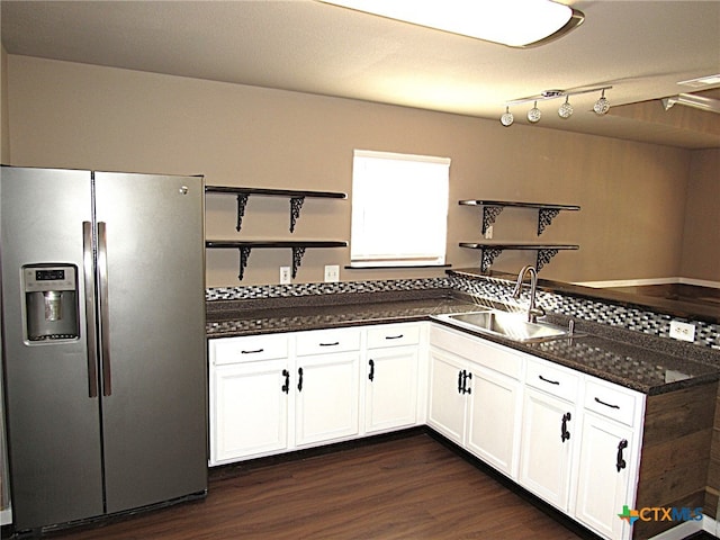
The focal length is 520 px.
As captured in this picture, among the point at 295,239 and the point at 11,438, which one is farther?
the point at 295,239

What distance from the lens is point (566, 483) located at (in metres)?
2.52

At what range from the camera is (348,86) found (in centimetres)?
327

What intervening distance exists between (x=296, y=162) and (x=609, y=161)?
10.3 feet

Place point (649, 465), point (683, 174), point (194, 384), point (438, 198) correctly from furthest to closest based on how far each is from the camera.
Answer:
point (683, 174) → point (438, 198) → point (194, 384) → point (649, 465)

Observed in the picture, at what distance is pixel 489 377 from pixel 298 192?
166 cm

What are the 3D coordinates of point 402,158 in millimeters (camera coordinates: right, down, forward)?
(319, -846, 3965)

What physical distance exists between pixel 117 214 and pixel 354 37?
53.2 inches

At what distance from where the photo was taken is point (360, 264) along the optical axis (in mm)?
3879

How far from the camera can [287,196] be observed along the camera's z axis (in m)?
3.44

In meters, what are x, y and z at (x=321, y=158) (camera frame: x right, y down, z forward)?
(-0.27, -0.78, 3.64)

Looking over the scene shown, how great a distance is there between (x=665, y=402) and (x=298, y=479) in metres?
1.93

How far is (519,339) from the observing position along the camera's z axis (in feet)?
9.45

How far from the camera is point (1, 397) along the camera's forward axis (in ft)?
7.66

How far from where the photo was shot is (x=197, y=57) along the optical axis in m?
2.75

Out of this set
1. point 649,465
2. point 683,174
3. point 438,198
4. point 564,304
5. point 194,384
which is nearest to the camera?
point 649,465

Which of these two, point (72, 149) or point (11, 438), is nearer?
point (11, 438)

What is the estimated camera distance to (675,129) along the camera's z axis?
176 inches

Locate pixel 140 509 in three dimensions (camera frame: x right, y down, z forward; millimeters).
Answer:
(-1097, 1192, 2617)

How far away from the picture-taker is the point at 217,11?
2088mm

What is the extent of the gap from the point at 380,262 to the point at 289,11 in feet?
7.17

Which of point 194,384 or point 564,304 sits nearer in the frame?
point 194,384

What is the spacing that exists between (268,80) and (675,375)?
106 inches
